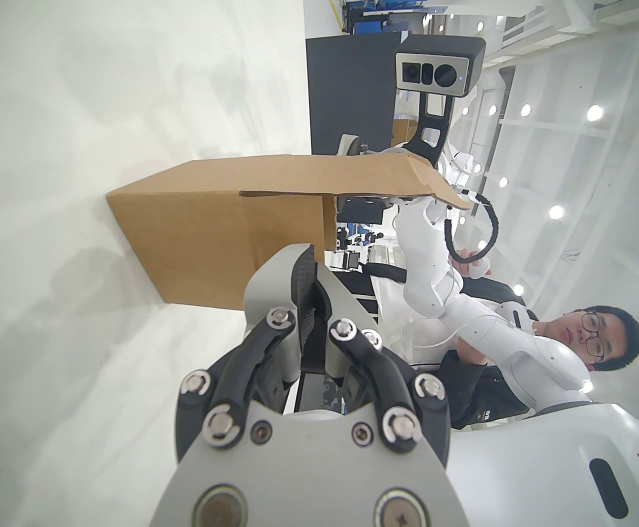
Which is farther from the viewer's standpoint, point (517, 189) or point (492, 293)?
point (517, 189)

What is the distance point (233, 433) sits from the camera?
5.6 cm

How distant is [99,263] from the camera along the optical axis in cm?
12.4

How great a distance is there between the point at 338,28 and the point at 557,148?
459.5cm

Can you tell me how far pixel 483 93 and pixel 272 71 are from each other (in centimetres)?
768.1

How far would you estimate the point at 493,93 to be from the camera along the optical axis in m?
5.141

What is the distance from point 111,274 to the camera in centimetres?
13.1

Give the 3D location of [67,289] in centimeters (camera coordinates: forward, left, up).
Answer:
(10.9, 11.9, -1.1)

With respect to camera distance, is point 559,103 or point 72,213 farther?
point 559,103

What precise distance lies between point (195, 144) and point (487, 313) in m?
0.597

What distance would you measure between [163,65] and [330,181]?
0.147 meters

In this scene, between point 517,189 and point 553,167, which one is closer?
point 553,167

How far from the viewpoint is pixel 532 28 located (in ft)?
12.301

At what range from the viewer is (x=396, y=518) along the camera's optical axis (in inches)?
1.71

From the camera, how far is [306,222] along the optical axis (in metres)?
0.121

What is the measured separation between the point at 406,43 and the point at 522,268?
250.70 inches

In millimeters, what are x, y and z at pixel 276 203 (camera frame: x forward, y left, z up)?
(116, 17, 31)

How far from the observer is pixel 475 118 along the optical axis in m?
5.664

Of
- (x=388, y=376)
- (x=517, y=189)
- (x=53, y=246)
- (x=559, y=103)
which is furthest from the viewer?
(x=517, y=189)

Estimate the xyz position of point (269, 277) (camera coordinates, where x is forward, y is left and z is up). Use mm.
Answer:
(102, 18, -4)

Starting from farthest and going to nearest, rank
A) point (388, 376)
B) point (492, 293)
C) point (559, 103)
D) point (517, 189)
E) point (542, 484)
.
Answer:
point (517, 189), point (559, 103), point (492, 293), point (542, 484), point (388, 376)

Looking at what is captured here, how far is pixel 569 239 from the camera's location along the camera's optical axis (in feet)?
12.693

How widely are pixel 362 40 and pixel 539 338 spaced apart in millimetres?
1071
